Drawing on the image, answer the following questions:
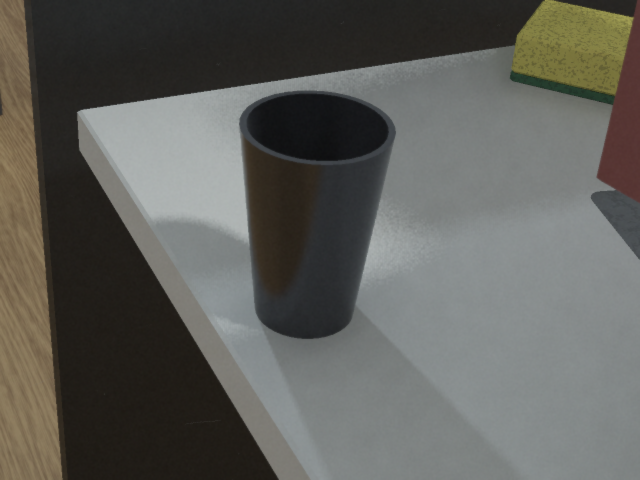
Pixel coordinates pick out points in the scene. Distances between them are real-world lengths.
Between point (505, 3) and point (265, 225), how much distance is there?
0.443 m

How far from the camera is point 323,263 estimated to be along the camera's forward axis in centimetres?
48.6

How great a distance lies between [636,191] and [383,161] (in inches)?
5.18

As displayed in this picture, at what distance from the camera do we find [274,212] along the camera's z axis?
474 millimetres

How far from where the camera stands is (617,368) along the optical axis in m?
0.511

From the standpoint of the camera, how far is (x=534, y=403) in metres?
0.488

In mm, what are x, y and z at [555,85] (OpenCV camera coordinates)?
(153, -101, 744)

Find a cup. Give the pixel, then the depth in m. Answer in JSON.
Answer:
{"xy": [311, 204], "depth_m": 0.465}

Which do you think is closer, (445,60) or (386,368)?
(386,368)

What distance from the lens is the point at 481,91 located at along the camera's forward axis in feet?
2.425

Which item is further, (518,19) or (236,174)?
(518,19)

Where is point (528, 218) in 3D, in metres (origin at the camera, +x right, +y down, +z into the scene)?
(0.112, -0.012, 0.613)

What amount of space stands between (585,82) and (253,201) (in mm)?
332

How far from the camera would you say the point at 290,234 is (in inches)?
18.79

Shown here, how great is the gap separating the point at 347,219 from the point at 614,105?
0.475ft

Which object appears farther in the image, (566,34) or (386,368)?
(566,34)

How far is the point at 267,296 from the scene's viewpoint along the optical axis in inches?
19.96

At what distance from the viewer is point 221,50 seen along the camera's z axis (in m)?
0.771
